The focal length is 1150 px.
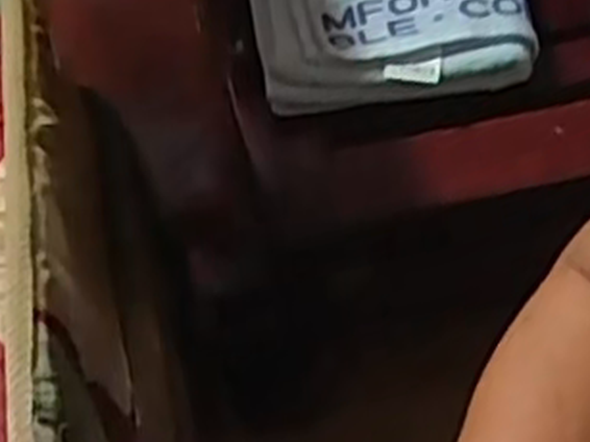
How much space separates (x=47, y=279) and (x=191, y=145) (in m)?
0.098

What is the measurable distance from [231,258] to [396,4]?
19.1cm

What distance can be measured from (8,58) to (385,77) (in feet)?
0.730

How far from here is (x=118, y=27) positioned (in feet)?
1.794

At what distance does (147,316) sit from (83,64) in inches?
9.27

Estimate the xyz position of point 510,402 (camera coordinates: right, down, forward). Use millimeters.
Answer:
(75, 63, 396)

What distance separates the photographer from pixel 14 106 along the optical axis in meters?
0.640

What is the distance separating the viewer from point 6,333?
557 mm

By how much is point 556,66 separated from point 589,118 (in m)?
0.039

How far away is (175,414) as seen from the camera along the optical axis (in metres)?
0.814

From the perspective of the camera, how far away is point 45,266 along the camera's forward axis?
58.9 cm

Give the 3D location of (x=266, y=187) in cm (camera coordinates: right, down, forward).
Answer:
(-1.8, -2.1, 72.1)

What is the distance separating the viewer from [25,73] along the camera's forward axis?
661mm

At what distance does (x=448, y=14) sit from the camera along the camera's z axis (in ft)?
2.320

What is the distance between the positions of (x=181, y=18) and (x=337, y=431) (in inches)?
16.88

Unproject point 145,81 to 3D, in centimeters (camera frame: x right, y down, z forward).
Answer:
(-7.0, -6.5, 54.1)

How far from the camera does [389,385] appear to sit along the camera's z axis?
872 mm

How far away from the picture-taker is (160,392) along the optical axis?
2.605 ft
